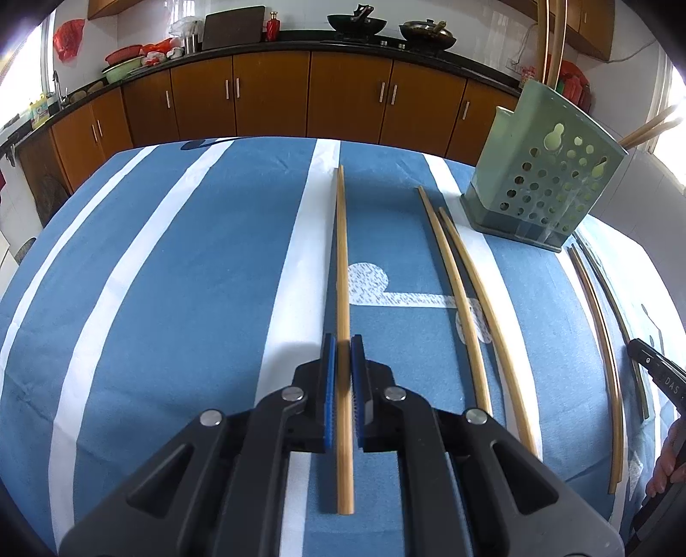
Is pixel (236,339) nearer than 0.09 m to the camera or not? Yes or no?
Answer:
no
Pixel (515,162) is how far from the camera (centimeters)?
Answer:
Somewhere near 15.6 cm.
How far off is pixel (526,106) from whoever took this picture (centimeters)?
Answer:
Maybe 12.3 cm.
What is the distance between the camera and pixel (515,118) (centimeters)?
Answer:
I'd say 14.0 cm.
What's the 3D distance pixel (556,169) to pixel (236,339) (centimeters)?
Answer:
Looks like 26.4 cm.
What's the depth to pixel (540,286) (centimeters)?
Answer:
It's roughly 18.1 cm from the lens.
